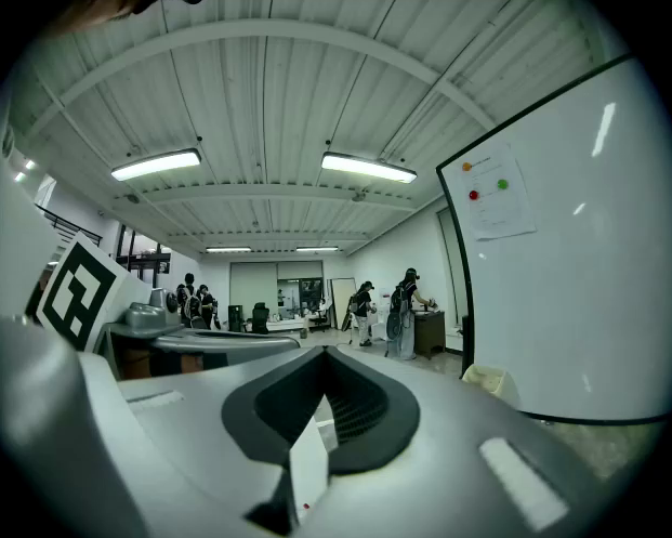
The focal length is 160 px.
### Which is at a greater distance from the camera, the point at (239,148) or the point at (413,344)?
the point at (413,344)

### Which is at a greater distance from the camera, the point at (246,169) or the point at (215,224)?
the point at (215,224)

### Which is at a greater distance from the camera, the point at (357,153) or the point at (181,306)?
the point at (181,306)

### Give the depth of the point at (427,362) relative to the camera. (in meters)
2.33m

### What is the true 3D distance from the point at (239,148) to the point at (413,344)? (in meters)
3.90m

